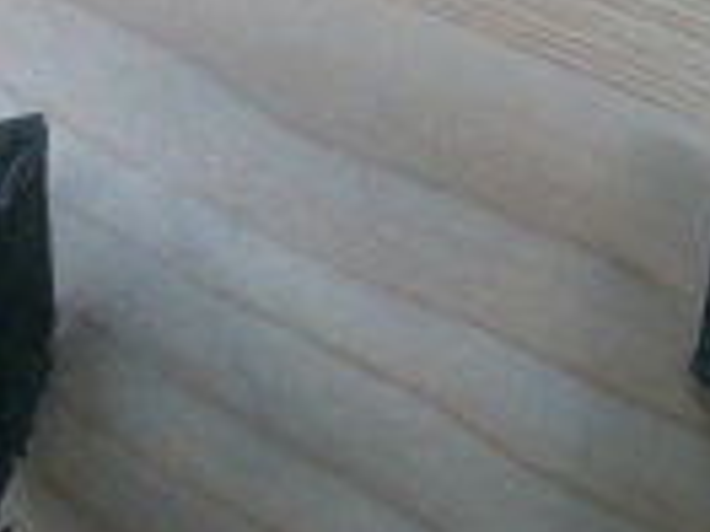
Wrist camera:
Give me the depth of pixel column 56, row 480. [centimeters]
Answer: 10.2 centimeters from the camera.
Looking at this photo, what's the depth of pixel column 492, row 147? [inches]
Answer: Roughly 4.6 inches from the viewpoint.
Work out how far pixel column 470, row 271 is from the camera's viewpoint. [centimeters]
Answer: 11.2 centimeters or so.
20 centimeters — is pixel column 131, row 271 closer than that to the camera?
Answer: yes
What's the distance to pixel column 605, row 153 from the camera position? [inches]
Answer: The camera is 4.6 inches from pixel column 605, row 153.
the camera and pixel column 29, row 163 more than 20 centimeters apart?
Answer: no
